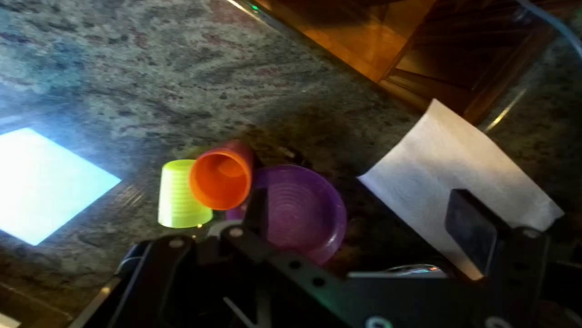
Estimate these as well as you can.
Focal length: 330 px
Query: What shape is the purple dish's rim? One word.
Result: Round
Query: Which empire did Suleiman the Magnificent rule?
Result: Suleiman the Magnificent ruled the Ottoman Empire.
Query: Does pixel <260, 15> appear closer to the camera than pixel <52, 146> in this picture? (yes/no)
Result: Yes
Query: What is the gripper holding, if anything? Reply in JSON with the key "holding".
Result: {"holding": null}
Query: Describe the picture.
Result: A black gripper is above a dark mottled countertop with a yellow-green cup, an orange cup, a purple dish and a pale sheet that looks like paper or cloth.
